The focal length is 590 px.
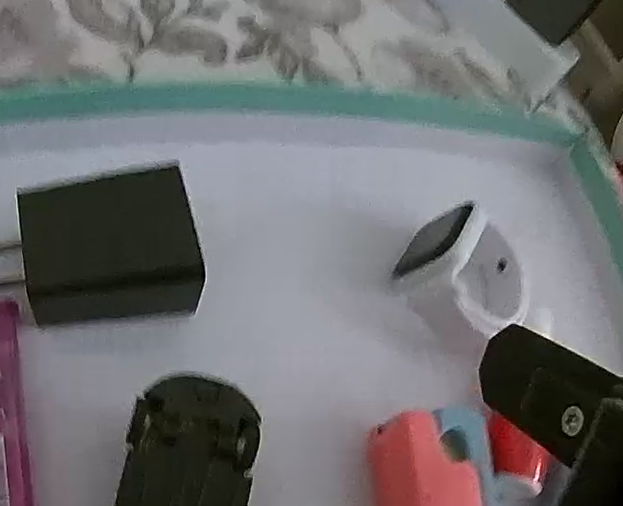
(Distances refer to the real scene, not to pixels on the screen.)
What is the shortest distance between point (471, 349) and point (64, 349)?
149mm

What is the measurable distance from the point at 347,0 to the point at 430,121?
0.11 m

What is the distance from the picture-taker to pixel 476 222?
0.21 m

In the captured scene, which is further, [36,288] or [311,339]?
[311,339]

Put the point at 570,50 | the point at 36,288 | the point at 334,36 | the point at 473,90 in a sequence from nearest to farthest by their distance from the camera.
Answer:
1. the point at 36,288
2. the point at 334,36
3. the point at 473,90
4. the point at 570,50

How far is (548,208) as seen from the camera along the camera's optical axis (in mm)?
286

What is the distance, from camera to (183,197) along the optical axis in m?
0.17

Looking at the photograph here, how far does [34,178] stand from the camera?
0.632 feet

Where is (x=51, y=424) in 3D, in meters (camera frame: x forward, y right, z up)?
(0.155, -0.075, -0.049)

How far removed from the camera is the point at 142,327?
0.588 feet

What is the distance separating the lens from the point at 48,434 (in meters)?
0.15

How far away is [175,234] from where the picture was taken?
0.545 ft

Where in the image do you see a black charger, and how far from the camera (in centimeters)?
(112,259), 15.7 centimeters

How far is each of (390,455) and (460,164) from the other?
0.15 meters

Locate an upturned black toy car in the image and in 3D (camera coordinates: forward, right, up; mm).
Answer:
(184,482), at (138, -31, -57)

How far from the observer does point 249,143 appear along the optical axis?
232 millimetres

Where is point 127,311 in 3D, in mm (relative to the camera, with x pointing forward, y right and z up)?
(170, -55, -17)

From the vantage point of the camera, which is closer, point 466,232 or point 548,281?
point 466,232

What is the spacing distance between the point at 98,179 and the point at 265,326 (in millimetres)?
72
